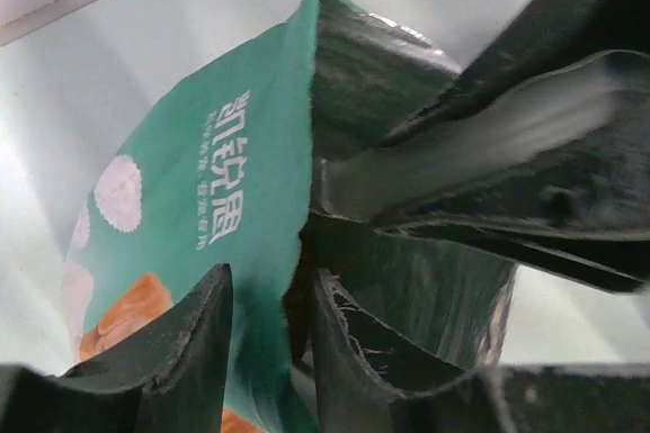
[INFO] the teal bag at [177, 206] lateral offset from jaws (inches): left 1.5
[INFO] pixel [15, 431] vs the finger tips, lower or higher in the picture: lower
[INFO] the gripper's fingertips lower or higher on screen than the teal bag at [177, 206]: lower
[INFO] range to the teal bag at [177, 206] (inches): 8.1
